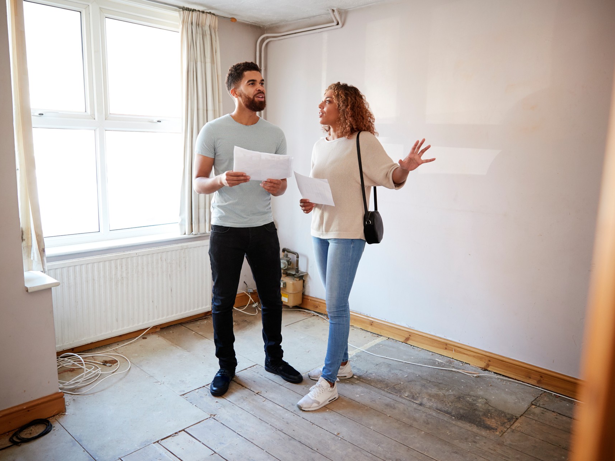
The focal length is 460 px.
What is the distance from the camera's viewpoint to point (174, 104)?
355 cm

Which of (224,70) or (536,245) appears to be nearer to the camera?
(536,245)

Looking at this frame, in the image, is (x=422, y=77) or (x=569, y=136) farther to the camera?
(x=422, y=77)

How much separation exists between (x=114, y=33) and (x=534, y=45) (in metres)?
2.67

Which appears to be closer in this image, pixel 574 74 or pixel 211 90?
pixel 574 74

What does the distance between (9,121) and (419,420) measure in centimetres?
236

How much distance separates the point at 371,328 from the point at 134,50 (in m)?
2.66

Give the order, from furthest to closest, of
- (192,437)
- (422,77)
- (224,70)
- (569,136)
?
(224,70)
(422,77)
(569,136)
(192,437)

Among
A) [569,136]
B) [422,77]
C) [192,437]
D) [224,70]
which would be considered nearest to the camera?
[192,437]

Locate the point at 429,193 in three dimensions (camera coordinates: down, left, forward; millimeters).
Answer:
(-248, -808, 3064)

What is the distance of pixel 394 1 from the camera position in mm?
3122

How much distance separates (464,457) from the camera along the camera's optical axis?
200 centimetres

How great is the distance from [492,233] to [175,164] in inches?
92.8

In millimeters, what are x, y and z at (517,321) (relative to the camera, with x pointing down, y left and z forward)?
(542, -1253, 2760)

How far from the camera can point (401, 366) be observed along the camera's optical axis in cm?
288

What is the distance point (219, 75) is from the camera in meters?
3.56

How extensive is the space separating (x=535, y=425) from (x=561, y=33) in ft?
6.65

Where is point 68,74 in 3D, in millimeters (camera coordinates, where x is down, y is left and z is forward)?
(-1014, 1551, 2942)

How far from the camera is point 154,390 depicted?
251cm

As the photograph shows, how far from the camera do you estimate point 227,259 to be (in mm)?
2385

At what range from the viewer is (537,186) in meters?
2.62

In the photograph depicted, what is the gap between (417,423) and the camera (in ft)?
7.41

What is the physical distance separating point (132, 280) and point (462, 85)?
2.51 metres
